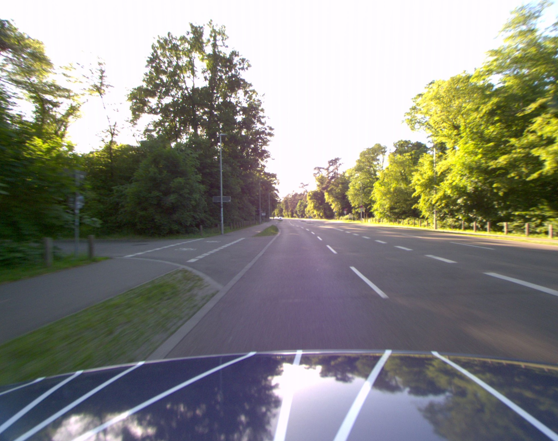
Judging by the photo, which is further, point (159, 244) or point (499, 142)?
point (499, 142)

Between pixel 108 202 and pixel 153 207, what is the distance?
10.8 ft

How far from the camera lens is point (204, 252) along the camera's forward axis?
12360mm

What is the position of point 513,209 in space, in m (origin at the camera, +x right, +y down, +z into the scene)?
(16.96, -0.80, 17.66)

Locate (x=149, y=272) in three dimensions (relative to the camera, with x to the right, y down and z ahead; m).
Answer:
(-3.84, 1.55, 8.27)

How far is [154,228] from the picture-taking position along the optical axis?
1930cm

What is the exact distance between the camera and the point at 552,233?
14139mm

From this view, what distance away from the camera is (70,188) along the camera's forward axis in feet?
29.7

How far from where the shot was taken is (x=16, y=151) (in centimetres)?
945

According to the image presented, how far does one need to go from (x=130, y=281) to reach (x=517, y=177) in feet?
70.3

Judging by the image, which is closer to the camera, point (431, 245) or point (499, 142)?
point (431, 245)

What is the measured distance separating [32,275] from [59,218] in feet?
6.27

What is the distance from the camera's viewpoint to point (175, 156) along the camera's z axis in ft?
61.6

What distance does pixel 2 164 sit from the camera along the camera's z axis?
913 centimetres

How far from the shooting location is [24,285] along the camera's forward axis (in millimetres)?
6805

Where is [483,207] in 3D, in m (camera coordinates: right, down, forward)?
(17.42, -1.13, 21.03)

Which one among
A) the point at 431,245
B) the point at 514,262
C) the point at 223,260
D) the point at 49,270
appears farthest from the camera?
the point at 431,245

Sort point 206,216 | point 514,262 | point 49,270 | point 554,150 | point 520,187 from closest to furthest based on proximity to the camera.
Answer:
point 514,262 < point 49,270 < point 554,150 < point 520,187 < point 206,216

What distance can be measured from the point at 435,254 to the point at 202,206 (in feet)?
56.3

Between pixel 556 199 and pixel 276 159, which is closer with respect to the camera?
pixel 556 199

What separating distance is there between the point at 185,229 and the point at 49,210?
1245cm

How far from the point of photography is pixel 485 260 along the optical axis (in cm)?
772

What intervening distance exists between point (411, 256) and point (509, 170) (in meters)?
13.4
